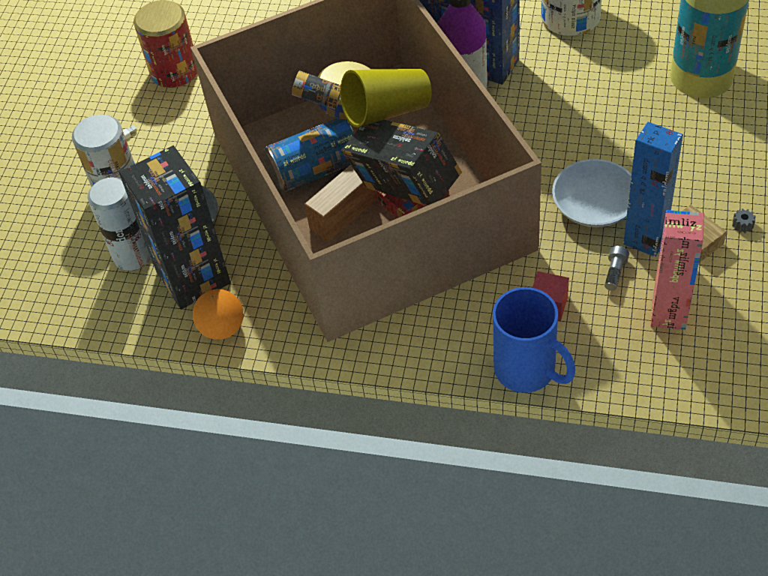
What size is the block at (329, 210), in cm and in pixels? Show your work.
Actual size: about 9.2 cm
Opposite edges: (310, 228), (362, 182)
Apparent size = sqrt((362 - 310)^2 + (228 - 182)^2) = 69 px
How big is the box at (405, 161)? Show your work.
Actual size: about 14.9 cm
Opposite edges: (346, 144), (458, 176)
Apparent size = sqrt((458 - 346)^2 + (176 - 144)^2) = 116 px
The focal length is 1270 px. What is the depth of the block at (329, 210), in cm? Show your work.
Distance = focal length * actual size / apparent size = 1270 * 9.2 / 69 = 169.3 cm
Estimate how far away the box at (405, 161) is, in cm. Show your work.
Distance = focal length * actual size / apparent size = 1270 * 14.9 / 116 = 163.1 cm
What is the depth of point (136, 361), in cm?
160.4
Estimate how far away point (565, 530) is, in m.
1.318
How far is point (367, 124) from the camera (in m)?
1.623
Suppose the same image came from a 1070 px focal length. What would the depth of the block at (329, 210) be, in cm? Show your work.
Distance = focal length * actual size / apparent size = 1070 * 9.2 / 69 = 142.7 cm
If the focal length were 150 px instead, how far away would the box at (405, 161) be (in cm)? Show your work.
Distance = focal length * actual size / apparent size = 150 * 14.9 / 116 = 19.3 cm
